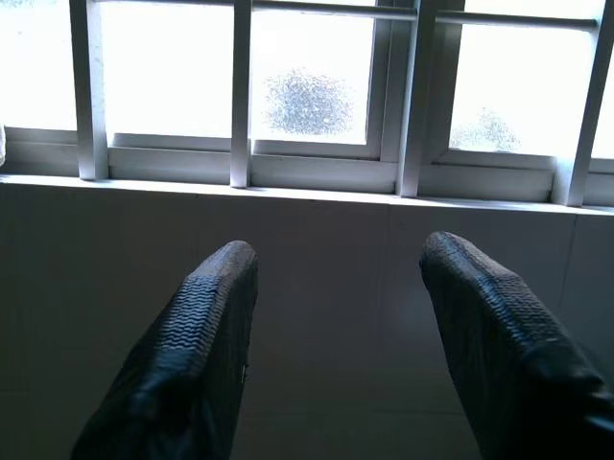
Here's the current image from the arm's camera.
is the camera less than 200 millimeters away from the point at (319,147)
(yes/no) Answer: No.
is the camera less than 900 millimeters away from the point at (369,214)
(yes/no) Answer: Yes.
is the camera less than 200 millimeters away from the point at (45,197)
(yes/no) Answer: No.
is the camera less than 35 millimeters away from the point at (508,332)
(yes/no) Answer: No.
